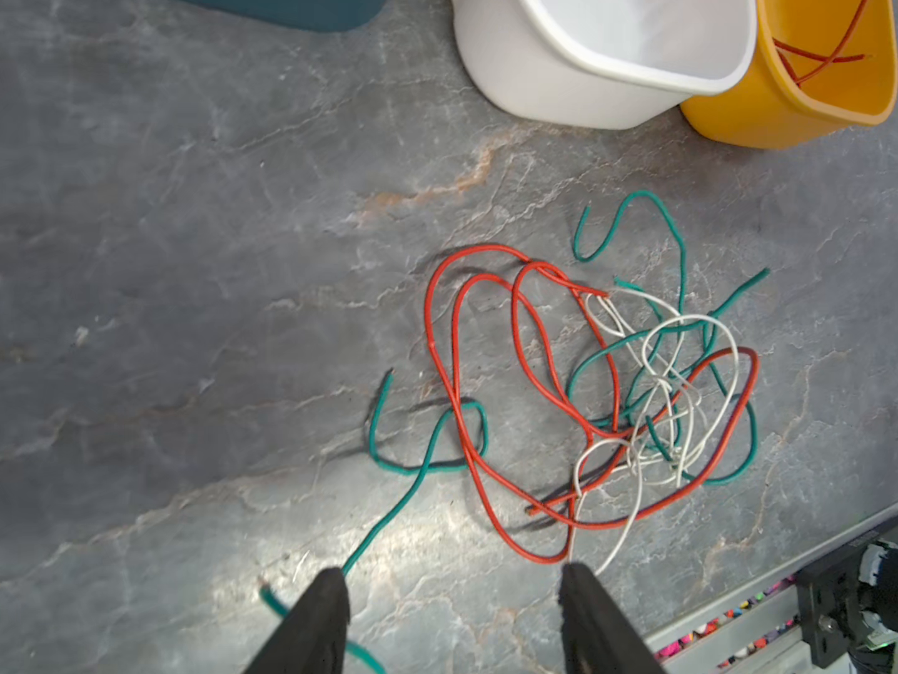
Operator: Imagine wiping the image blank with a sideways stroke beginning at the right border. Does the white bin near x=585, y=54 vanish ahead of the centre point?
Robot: yes
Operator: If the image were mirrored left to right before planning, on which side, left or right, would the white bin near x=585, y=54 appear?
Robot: left
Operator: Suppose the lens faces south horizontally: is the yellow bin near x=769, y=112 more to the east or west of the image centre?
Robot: west
